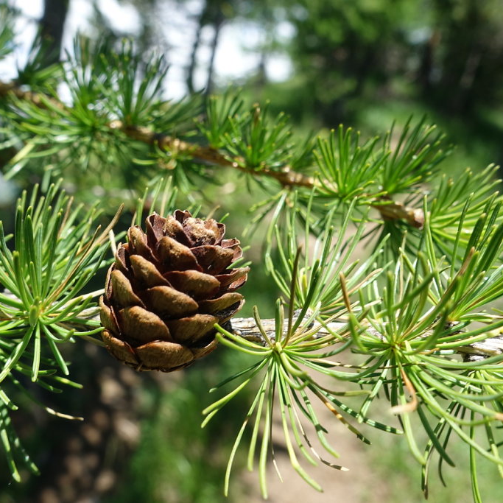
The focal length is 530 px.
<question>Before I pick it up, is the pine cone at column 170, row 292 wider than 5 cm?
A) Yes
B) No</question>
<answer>B) No</answer>
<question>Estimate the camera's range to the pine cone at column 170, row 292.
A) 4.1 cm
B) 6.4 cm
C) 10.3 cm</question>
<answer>C) 10.3 cm</answer>
